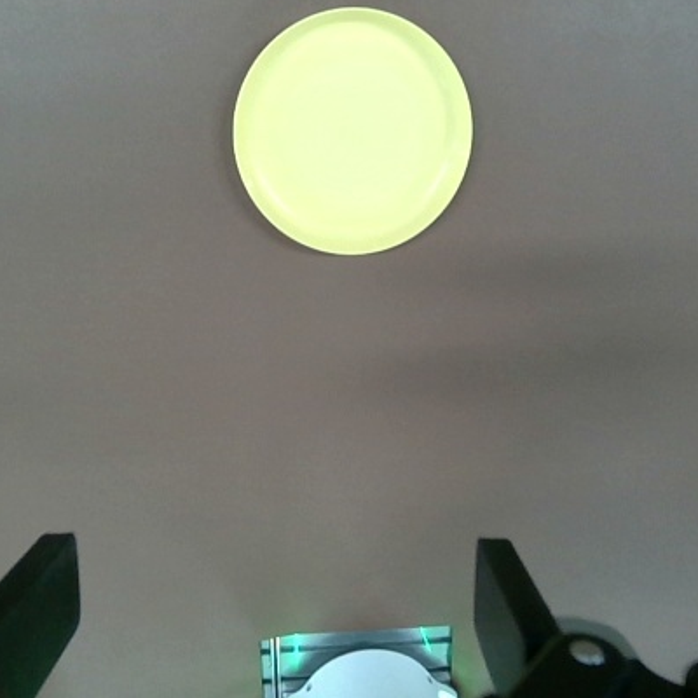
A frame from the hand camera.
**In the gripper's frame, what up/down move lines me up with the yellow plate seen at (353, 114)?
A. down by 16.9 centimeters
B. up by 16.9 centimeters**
B

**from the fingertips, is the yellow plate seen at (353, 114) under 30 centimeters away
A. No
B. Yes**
A

